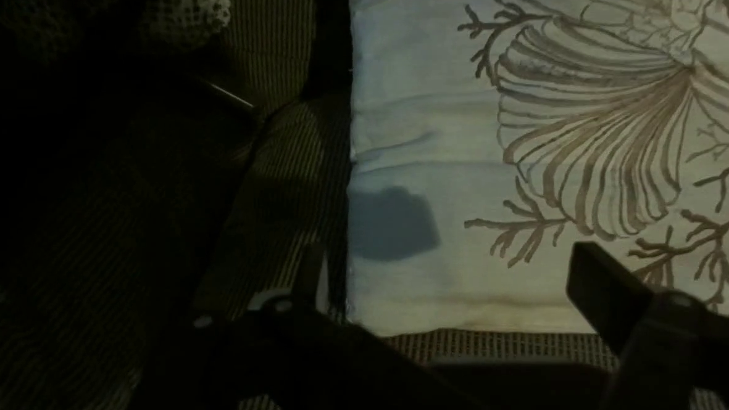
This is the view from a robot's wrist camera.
The point at (517, 310) has a depth from the camera of 30 centimetres.
distance from the point at (335, 90) to the point at (386, 52) is roughly 16 centimetres
The z-distance from the camera to the point at (386, 52) is 33 centimetres.
Of the point at (597, 134) and the point at (335, 90), the camera is closer to the point at (597, 134).
